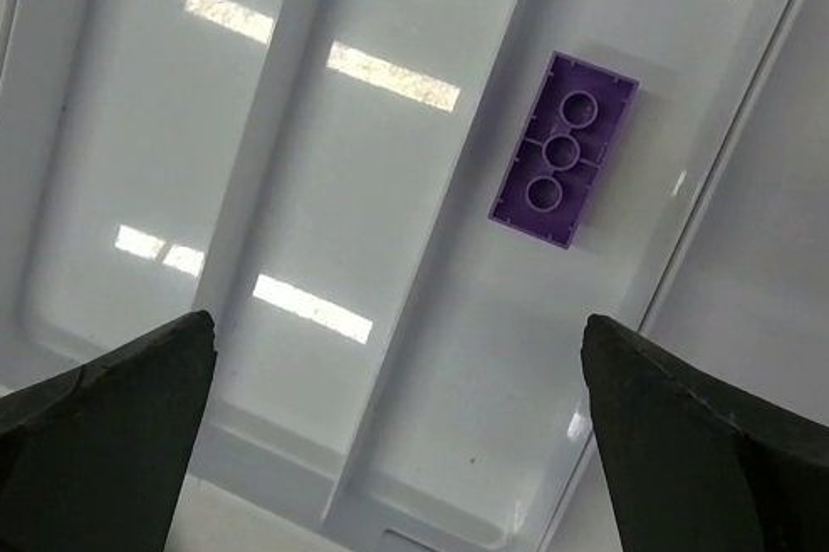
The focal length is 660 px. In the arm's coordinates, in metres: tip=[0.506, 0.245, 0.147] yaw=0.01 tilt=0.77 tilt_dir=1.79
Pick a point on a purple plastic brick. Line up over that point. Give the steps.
Purple plastic brick: pixel (583, 99)
Where the gripper would land: (470, 254)
Gap right in the image ≈ 0.043 m
Gap up in the image ≈ 0.060 m
Image right, in the arm's axes = (cos(yaw), sin(yaw)) = (cos(0.01), sin(0.01)) = (1.000, 0.010)
Image up, in the arm's axes = (-sin(yaw), cos(yaw)) = (-0.010, 1.000)
Move = gap right × image right + gap up × image up = 0.043 × (1.000, 0.010) + 0.060 × (-0.010, 1.000) = (0.042, 0.060) m
Target = tip + move = (0.506, 0.245) + (0.042, 0.060) = (0.548, 0.305) m
Distance to move = √(0.042² + 0.060²) = 0.073 m
Lined up to begin with (within 0.02 m)? 0.073 ≥ 0.02, so no
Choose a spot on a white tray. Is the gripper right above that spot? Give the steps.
White tray: pixel (277, 52)
Where the gripper would land: (470, 254)
Gap right in the image ≈ -0.078 m
Gap up in the image ≈ 0.082 m
Image right, in the arm's axes = (cos(yaw), sin(yaw)) = (cos(0.01), sin(0.01)) = (1.000, 0.010)
Image up, in the arm's axes = (-sin(yaw), cos(yaw)) = (-0.010, 1.000)
Move = gap right × image right + gap up × image up = -0.078 × (1.000, 0.010) + 0.082 × (-0.010, 1.000) = (-0.079, 0.081) m
Target = tip + move = (0.506, 0.245) + (-0.079, 0.081) = (0.427, 0.326) m
Distance to move = √((-0.079)² + 0.081²) = 0.113 m
Lined up (within 0.02 m)? 0.113 ≥ 0.02, so no
